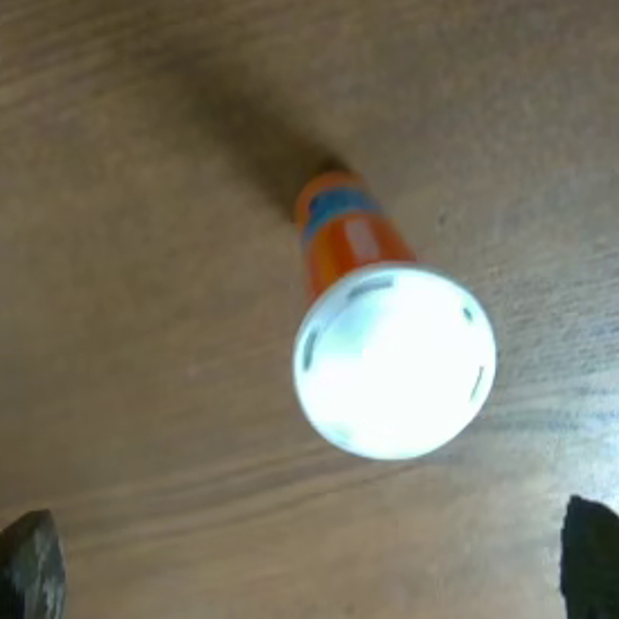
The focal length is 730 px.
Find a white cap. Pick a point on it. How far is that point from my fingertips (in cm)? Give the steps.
Where the fingertips would meet: at (282, 551), depth ≈ 9.5 cm
White cap: at (392, 341), depth ≈ 12.2 cm
Forward = object depth − fingertip depth = 12.2 − 9.5 = 2.7 cm
Right of the fingertips ≈ 1.8 cm
Down from the fingertips ≈ -2.5 cm
Straight-line distance = √(forward² + right² + down²) = √(2.7² + 1.8² + (-2.5)²) = 4.1 cm
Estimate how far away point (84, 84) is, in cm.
24.1
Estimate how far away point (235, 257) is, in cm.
25.9
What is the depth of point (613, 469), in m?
0.287
